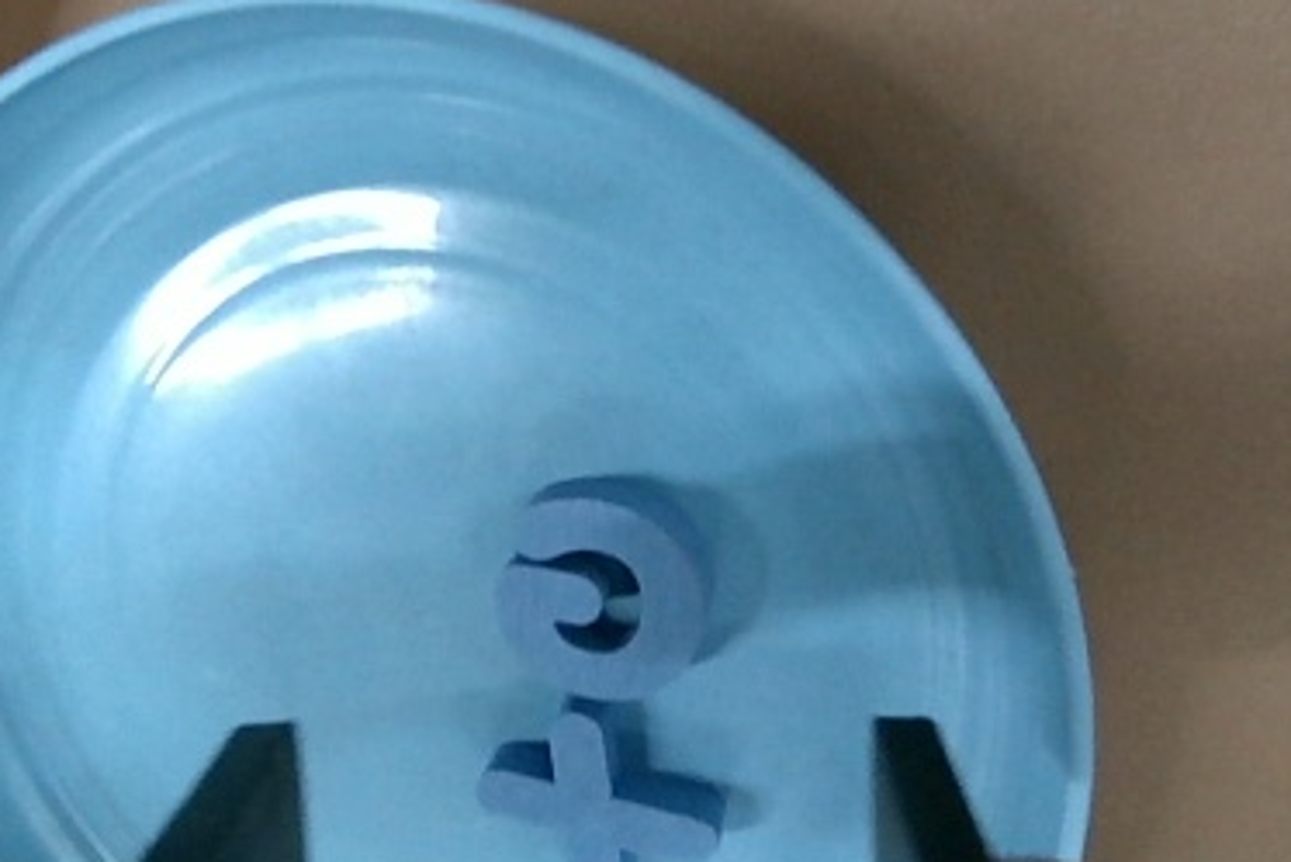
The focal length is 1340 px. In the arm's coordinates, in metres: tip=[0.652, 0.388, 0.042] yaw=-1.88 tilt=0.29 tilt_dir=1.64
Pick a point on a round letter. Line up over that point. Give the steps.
Round letter: pixel (597, 579)
Spot straight below the gripper: (654, 651)
Gap right in the image ≈ -0.008 m
Gap up in the image ≈ 0.010 m
Image right, in the arm's axes = (cos(yaw), sin(yaw)) = (cos(-1.88), sin(-1.88)) = (-0.304, -0.953)
Image up, in the arm's axes = (-sin(yaw), cos(yaw)) = (0.953, -0.304)
Move = gap right × image right + gap up × image up = -0.008 × (-0.304, -0.953) + 0.010 × (0.953, -0.304) = (0.012, 0.005) m
Goal = tip + move = (0.652, 0.388) + (0.012, 0.005) = (0.664, 0.393) m
Distance to move = √(0.012² + 0.005²) = 0.013 m
Lined up before moving (within 0.02 m)? 0.013 < 0.02, so yes
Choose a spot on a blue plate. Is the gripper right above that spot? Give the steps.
Blue plate: pixel (181, 486)
Spot straight below the gripper: (654, 651)
Gap right in the image ≈ -0.081 m
Gap up in the image ≈ 0.015 m
Image right, in the arm's axes = (cos(yaw), sin(yaw)) = (cos(-1.88), sin(-1.88)) = (-0.304, -0.953)
Image up, in the arm's axes = (-sin(yaw), cos(yaw)) = (0.953, -0.304)
Move = gap right × image right + gap up × image up = -0.081 × (-0.304, -0.953) + 0.015 × (0.953, -0.304) = (0.039, 0.073) m
Goal = tip + move = (0.652, 0.388) + (0.039, 0.073) = (0.691, 0.461) m
Distance to move = √(0.039² + 0.073²) = 0.083 m
Lined up (within 0.02 m)? 0.083 ≥ 0.02, so no
